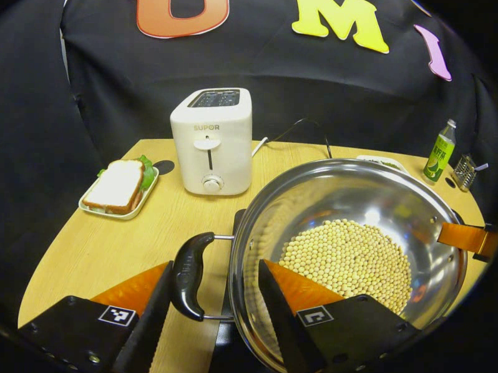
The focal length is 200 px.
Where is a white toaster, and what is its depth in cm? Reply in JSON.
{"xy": [211, 117], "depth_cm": 24.1}
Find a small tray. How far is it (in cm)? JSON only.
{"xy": [128, 216], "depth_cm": 28.1}
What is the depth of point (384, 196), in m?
0.20
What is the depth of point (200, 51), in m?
0.43
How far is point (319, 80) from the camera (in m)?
0.45
